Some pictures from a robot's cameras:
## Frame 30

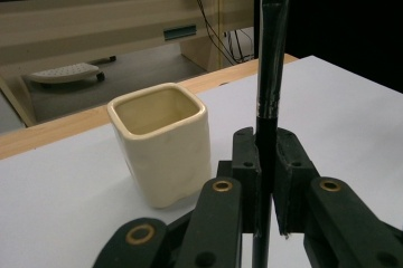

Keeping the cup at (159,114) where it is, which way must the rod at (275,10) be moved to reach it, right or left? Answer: Left
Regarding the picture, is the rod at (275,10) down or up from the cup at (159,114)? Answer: Up
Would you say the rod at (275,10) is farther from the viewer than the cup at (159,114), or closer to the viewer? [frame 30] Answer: Closer
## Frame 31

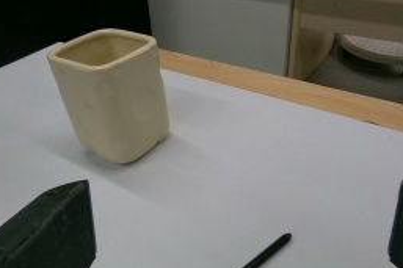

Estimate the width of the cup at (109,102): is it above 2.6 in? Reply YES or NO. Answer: YES
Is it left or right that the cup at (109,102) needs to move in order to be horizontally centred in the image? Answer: Right
